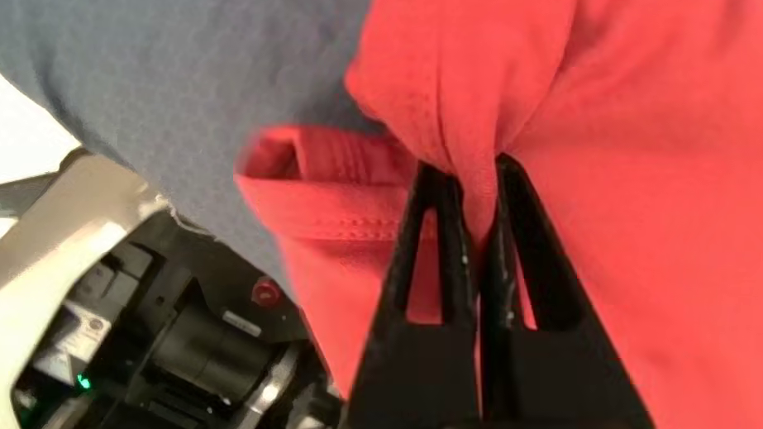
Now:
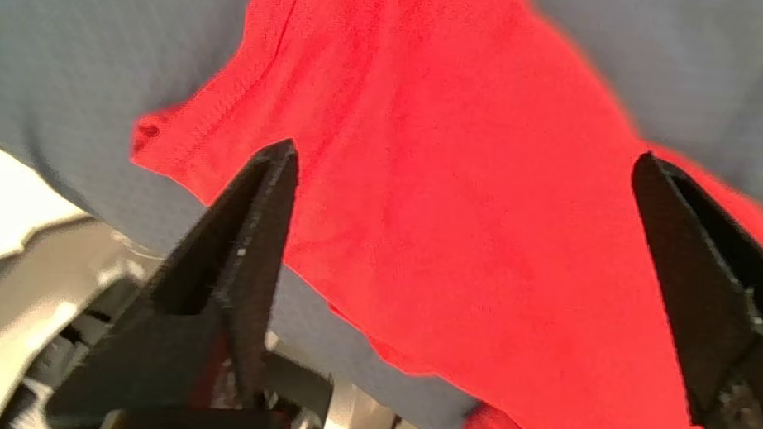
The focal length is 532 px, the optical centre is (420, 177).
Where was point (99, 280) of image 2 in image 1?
[140, 212]
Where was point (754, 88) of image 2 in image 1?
out of view
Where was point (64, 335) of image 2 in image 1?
[105, 263]
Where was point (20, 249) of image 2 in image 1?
[56, 169]
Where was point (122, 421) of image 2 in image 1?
on the gripper
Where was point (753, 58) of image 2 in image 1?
out of view
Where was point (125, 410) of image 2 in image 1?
on the gripper
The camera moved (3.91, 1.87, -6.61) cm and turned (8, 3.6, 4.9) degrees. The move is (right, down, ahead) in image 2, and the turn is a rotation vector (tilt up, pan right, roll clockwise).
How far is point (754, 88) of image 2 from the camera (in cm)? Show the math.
Same point in image 1: out of view, so can't triangulate
Depth by eye ≈ 23.2 cm
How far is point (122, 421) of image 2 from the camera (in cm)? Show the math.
Same point in image 1: it moves with the camera, so can't triangulate
Depth by eye ≈ 5.9 cm
